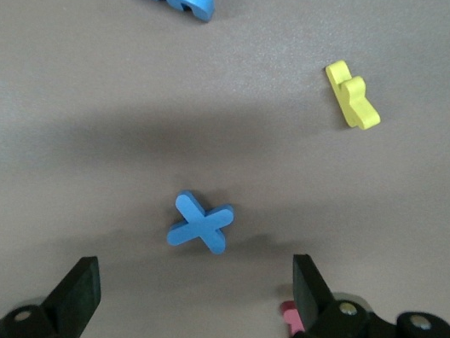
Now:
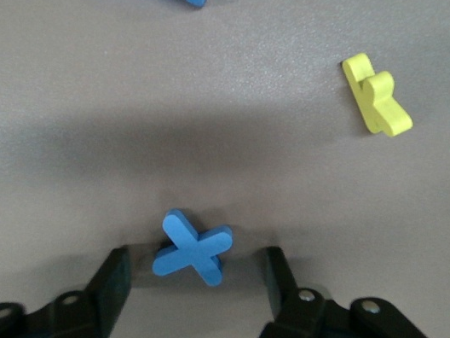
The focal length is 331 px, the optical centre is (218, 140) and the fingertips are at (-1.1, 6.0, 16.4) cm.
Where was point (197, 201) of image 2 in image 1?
[204, 183]
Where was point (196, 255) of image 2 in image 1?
[203, 228]
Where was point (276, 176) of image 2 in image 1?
[270, 163]
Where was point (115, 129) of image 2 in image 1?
[135, 123]
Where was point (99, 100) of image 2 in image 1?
[122, 99]
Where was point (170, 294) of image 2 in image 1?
[181, 261]
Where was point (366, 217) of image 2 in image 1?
[346, 197]
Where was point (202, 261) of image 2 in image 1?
[208, 233]
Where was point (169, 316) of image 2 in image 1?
[180, 279]
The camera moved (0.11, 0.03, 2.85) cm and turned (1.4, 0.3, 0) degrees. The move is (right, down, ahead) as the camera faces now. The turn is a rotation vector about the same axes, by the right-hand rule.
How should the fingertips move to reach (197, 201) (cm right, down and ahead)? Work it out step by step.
Same point in image 1: (204, 183)
Lens distortion: small, but the shift is too small to rely on once the turn is undone
Depth by eye ≈ 14.9 cm
Right of the camera = (x − centre x) × depth / focal length = (197 − 218) × 14.9 / 331 = -0.9 cm
Down from the camera = (y − centre y) × depth / focal length = (201 − 140) × 14.9 / 331 = 2.7 cm
From the fingertips = (right, down, depth) − fingertips = (-0.9, 2.7, 14.9) − (-1.1, 6.0, 16.4) = (0.2, -3.3, -1.5) cm
Would the fingertips close on that exact spot? no
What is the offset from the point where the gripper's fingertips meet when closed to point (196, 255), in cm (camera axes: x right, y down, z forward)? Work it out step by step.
Same point in image 1: (203, 228)
Lens distortion: small
Without the rotation = (203, 228) rotated by (-1.4, -0.3, 0) degrees = (201, 237)
Disparity in y = 237 − 255 = -18 px
Pixels from centre = 237 − 140 = 97 px
Depth = (focal length × move down − pixels from centre × move ahead) / disparity = (331 × 0.03 − 97 × 2.85) / (-18) = (9.93 − 276.45) / (-18) = -266.52 / (-18) = 14.8 cm
Right of the camera = (x − centre x) × depth / focal length = (196 − 218) × 14.8 / 331 = -1.0 cm
Down from the camera = (y − centre y) × depth / focal length = (255 − 140) × 14.8 / 331 = 5.1 cm
From the fingertips = (right, down, depth) − fingertips = (-1.0, 5.1, 14.8) − (-1.1, 6.0, 16.4) = (0.1, -0.9, -1.6) cm
Would the fingertips close on that exact spot? maybe
